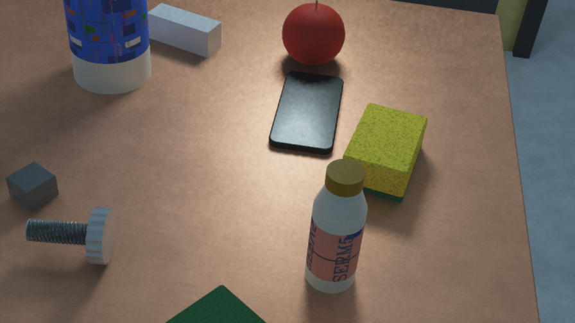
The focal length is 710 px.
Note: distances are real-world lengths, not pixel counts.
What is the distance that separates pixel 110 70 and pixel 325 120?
0.242 m

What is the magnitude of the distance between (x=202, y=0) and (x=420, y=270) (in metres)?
0.531

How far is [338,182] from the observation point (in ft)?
1.750

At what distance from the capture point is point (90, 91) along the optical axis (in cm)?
80.2

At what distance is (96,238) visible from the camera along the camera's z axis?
1.901 feet

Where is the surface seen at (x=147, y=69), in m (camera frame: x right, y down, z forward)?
(-0.160, -0.106, 0.819)

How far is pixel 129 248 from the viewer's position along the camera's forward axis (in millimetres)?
626

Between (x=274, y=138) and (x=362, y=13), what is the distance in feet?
1.055

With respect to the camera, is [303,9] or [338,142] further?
[303,9]

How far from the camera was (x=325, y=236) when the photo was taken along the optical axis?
56.3cm

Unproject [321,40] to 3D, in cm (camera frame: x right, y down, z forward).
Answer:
(4.0, -14.0, 82.9)

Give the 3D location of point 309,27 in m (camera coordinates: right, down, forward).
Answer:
(0.026, -0.155, 0.827)

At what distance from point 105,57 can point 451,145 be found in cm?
38.5

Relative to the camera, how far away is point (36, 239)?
1.966 feet

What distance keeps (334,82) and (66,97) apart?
0.304 m

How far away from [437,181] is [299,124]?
15.8 centimetres

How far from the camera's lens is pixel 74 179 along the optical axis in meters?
0.689

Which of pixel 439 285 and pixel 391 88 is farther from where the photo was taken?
pixel 391 88

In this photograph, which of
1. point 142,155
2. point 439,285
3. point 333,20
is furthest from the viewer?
point 333,20

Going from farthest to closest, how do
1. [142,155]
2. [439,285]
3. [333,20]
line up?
[333,20], [142,155], [439,285]

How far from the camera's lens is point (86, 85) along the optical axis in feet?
2.623

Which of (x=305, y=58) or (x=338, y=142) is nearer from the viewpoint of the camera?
(x=338, y=142)

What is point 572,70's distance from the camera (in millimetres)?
2232
